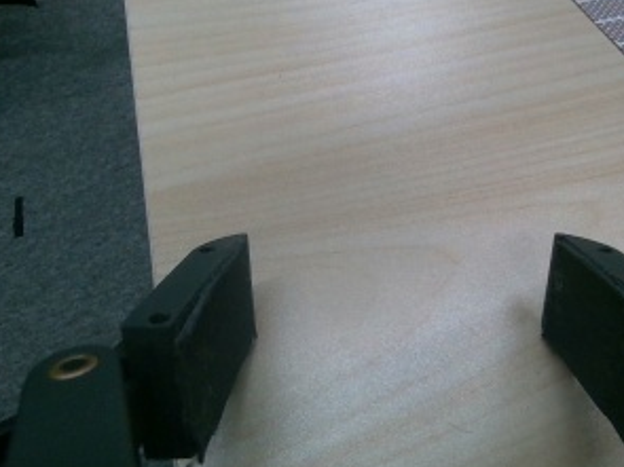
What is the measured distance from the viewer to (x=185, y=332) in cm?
6.7

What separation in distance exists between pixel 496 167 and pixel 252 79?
8.1 cm

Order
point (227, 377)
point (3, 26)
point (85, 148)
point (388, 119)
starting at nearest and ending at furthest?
point (227, 377), point (388, 119), point (85, 148), point (3, 26)

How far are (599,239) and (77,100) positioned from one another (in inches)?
49.16

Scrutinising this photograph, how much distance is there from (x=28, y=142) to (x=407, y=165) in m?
1.176

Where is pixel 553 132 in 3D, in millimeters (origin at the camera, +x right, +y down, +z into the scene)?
(72, -30, 130)

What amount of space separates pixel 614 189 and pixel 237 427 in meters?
0.114

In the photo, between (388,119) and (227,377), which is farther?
(388,119)

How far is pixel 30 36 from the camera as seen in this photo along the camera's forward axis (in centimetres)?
127.9

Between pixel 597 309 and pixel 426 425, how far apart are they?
0.138 ft

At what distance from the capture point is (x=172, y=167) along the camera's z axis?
0.440 ft

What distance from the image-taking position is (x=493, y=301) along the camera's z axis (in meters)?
0.106

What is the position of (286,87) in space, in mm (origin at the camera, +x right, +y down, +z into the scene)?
(-8, -46, 147)

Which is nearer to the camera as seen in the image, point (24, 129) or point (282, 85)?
point (282, 85)

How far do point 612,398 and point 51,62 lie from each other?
4.673ft

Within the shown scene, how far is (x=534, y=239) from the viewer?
0.113 m

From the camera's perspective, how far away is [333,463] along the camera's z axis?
3.60 inches

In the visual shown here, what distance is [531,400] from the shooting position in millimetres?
93

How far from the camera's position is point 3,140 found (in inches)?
43.11

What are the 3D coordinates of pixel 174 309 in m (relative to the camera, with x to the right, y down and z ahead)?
(-0.020, 0.011, 0.069)

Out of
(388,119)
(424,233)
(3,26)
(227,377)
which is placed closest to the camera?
(227,377)

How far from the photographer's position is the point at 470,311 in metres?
0.105

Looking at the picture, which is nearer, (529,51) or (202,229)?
(202,229)
